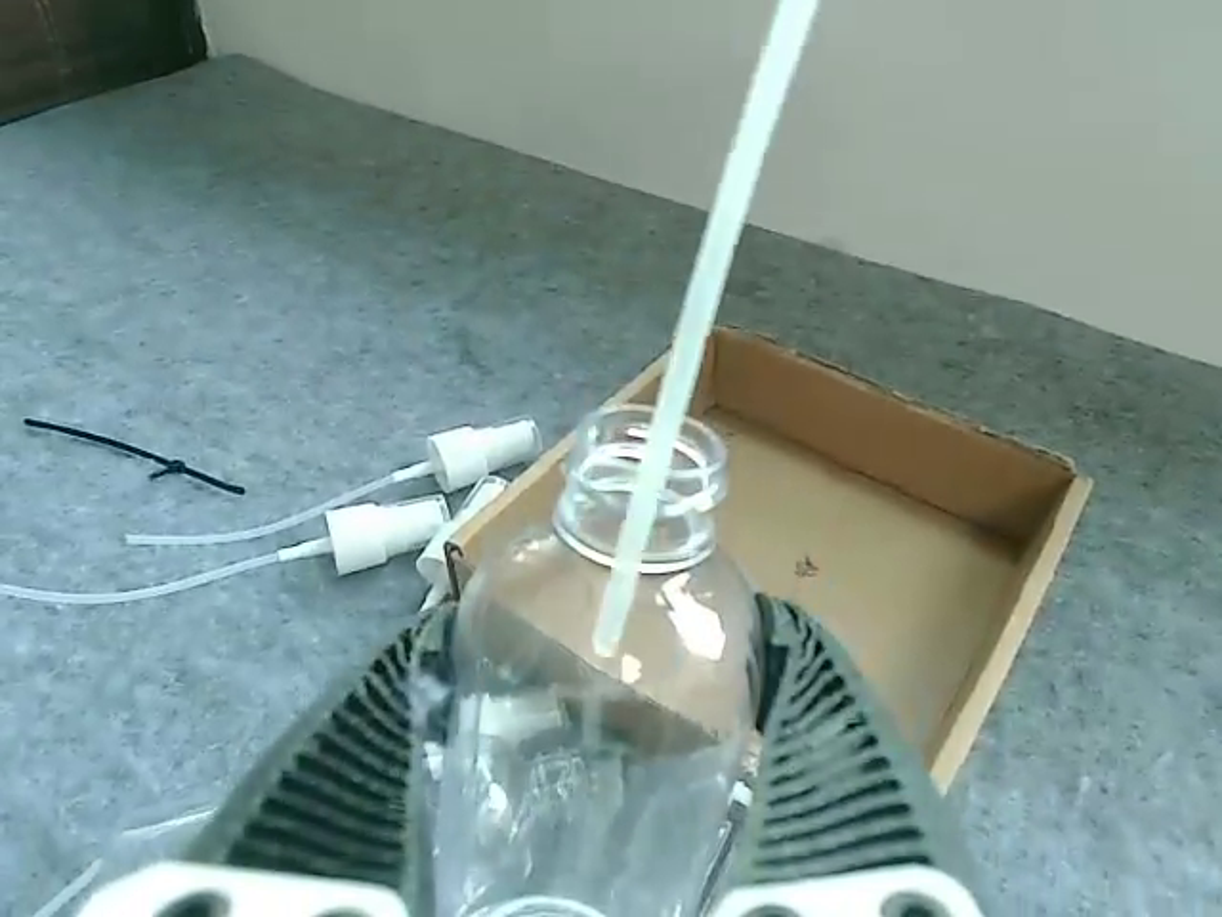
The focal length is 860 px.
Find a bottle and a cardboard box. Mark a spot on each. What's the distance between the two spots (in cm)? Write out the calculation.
Bottle: at (592, 768), depth ~ 11.1 cm
Cardboard box: at (913, 526), depth ~ 32.5 cm
Offset in the image plane ~ 11.2 cm
Depth offset = 32.5 - 11.1 = 21.4 cm
Total distance = sqrt(offset in the image plane**2 + depth offset**2) = sqrt(11.2**2 + 21.4**2) = 24.2 cm
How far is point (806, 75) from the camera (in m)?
0.43
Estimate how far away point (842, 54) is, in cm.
42.0
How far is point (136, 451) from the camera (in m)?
0.34
